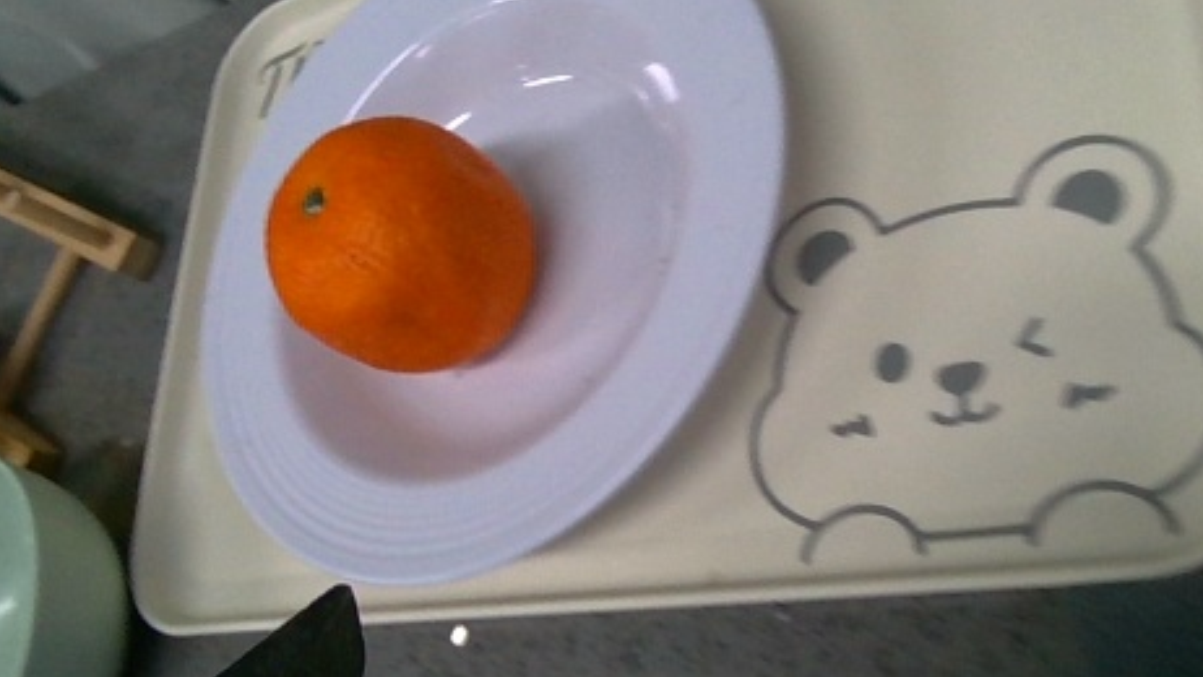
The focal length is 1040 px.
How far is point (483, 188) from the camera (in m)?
0.31
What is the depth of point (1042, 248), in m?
0.26
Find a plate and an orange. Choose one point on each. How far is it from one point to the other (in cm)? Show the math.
Plate: pixel (680, 134), depth ~ 30.3 cm
Orange: pixel (402, 243), depth ~ 28.7 cm
Difference in the image plane ~ 8.4 cm
Depth difference = 30.3 - 28.7 = 1.6 cm
Distance = sqrt(difference in the image plane**2 + depth difference**2) = sqrt(8.4**2 + 1.6**2) = 8.6 cm
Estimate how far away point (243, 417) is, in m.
0.36
